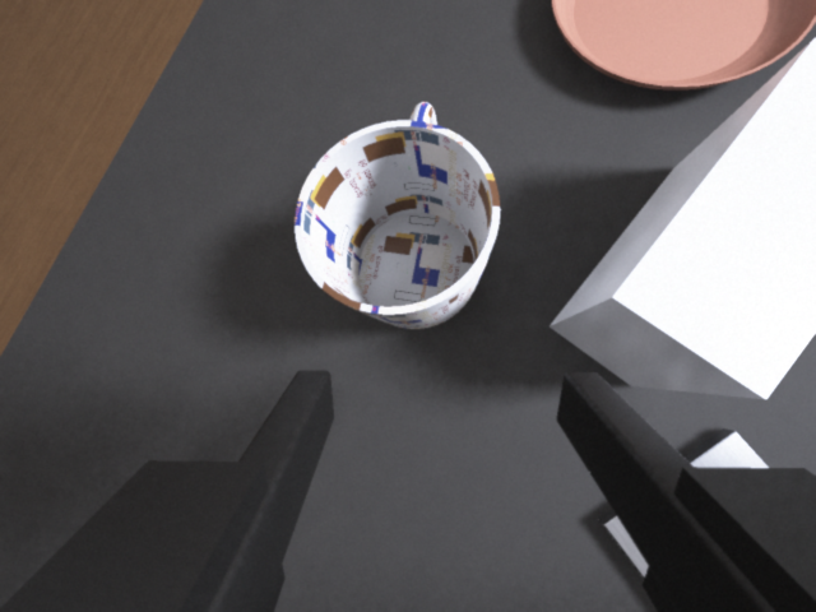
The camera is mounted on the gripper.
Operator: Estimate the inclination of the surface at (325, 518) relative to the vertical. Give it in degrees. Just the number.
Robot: 90
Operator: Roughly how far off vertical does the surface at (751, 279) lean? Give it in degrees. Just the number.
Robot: 90
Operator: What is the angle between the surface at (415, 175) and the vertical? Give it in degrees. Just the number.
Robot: 3
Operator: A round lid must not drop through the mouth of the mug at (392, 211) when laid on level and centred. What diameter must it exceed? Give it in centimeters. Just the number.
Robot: 8.6
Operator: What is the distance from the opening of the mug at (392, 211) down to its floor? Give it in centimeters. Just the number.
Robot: 7.8
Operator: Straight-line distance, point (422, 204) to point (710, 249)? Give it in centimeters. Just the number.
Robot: 14.8
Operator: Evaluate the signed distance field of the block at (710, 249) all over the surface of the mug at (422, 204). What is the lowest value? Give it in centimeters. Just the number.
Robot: 4.8
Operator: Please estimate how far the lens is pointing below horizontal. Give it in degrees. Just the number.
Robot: 76
